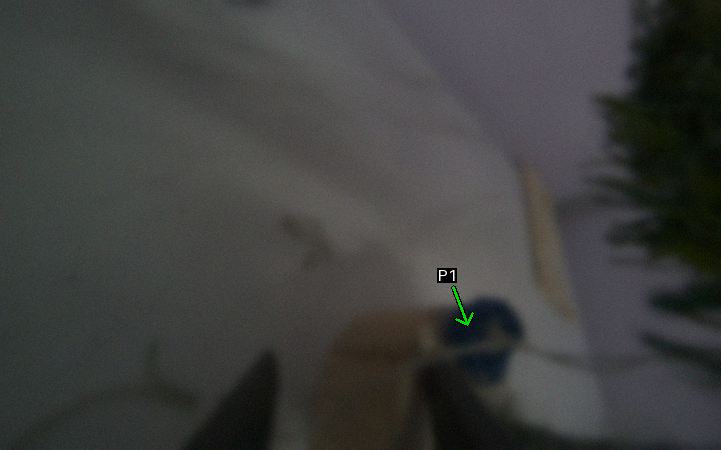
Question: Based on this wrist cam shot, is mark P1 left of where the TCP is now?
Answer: No

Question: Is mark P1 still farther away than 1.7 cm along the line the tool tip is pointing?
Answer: No

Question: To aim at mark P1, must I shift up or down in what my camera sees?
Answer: Up

